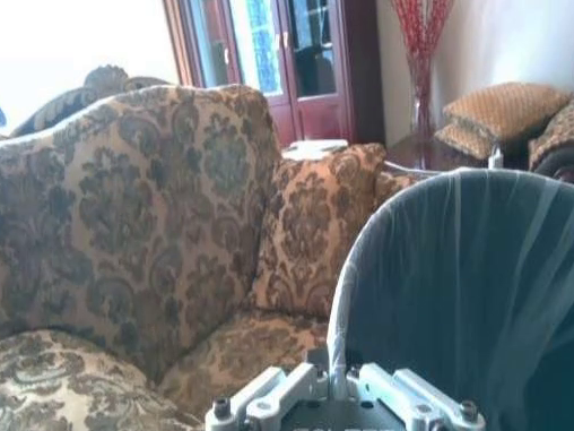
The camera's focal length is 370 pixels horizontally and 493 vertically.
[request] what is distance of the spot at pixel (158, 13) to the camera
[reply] 3.05 meters
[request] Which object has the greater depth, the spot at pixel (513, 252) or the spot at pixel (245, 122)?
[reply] the spot at pixel (245, 122)
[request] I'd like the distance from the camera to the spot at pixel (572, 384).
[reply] 0.23 meters
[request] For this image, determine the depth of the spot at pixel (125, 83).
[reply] 1.22 meters
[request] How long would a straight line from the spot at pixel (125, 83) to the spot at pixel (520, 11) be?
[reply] 1.98 meters
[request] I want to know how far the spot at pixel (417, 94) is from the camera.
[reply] 2.18 meters
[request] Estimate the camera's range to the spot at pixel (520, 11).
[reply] 1.93 meters
